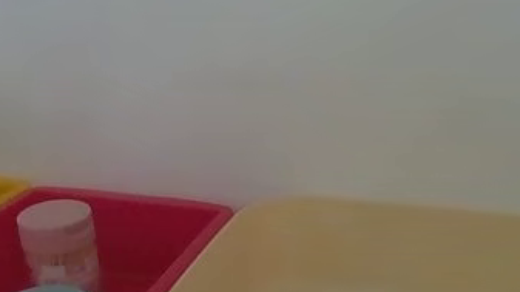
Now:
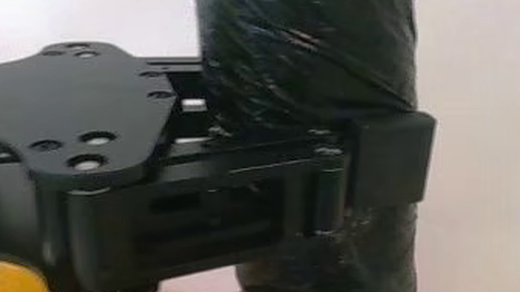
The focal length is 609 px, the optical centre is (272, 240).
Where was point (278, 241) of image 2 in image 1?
moved
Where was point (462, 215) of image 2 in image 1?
[255, 84]
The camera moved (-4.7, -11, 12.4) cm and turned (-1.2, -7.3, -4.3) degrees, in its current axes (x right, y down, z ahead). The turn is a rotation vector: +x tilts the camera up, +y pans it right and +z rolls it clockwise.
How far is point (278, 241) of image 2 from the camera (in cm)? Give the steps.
Match in image 1: it moved, so can't triangulate
Depth by eye ≈ 12.6 cm
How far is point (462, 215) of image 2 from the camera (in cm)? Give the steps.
Match in image 1: (255, 84)
Lens distortion: small
With the camera's turn undone = (255, 84) rotated by (1.2, 7.3, 4.3) degrees = (345, 71)
Shift in y = 71 - 215 = -144 px
Pixels from centre = 71 - 240 = -169 px
Depth = (focal length · move down - pixels from centre · move ahead) / shift = (609 · (-11) - (-169) · 12.4) / (-144) = (-6699 - (-2095.6)) / (-144) = -4603.4 / (-144) = 32.0 cm
